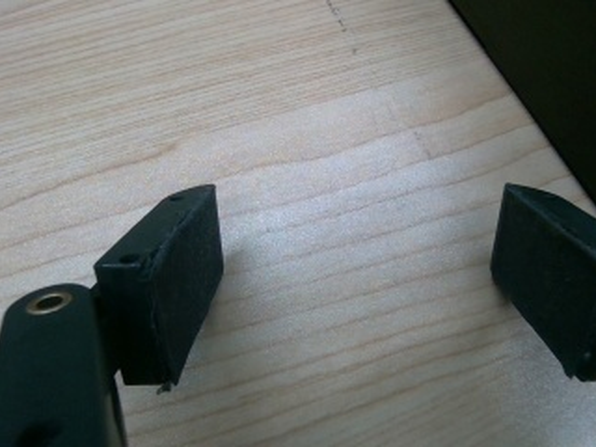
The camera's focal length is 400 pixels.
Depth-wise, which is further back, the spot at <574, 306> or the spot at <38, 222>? spot at <38, 222>
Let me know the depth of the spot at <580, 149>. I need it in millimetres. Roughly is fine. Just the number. 103
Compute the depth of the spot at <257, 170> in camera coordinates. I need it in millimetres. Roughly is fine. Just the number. 116
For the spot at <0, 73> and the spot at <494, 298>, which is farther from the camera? spot at <0, 73>
